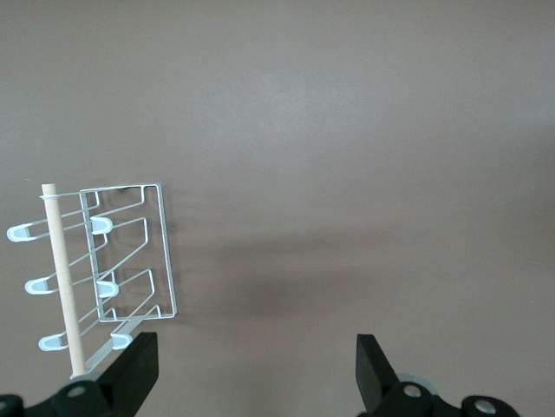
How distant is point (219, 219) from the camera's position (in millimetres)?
547

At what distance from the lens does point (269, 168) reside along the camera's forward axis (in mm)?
534

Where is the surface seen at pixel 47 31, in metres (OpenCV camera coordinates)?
(-0.358, -0.277, 0.512)

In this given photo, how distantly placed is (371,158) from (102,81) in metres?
0.438

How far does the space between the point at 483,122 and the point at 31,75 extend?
27.88 inches

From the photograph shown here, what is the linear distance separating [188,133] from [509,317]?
611mm

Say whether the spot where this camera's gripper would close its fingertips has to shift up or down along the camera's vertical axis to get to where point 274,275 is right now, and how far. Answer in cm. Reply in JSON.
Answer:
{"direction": "down", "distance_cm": 4.3}

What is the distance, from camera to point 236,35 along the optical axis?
50.6 centimetres

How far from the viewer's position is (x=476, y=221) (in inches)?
21.19

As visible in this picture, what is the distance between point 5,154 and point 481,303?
822 millimetres

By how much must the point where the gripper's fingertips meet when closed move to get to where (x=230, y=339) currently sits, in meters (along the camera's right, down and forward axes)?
(-0.076, 0.156, 0.414)

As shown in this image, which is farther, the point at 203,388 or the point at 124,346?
the point at 203,388

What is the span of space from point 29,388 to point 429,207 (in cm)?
76.8

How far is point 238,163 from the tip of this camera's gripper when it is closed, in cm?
39.9

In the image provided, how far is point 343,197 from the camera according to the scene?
0.538m

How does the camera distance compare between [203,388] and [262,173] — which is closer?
[262,173]

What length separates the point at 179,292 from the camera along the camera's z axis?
0.568 m

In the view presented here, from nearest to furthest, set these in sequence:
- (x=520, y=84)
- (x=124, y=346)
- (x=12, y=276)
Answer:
(x=124, y=346), (x=520, y=84), (x=12, y=276)

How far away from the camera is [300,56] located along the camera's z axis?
50.8 cm

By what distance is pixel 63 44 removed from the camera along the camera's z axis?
0.514 meters

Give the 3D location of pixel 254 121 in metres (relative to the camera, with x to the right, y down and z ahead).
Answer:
(-0.040, -0.142, 0.524)

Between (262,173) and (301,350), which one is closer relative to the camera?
(262,173)

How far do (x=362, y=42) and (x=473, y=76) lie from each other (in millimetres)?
176

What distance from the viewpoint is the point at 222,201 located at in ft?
1.782

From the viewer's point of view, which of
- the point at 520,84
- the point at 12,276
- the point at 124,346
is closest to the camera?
the point at 124,346

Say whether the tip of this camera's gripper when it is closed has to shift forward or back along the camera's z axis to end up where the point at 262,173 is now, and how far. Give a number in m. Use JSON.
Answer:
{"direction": "forward", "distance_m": 0.371}

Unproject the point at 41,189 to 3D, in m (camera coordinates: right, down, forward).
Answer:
(-0.394, -0.037, 0.549)
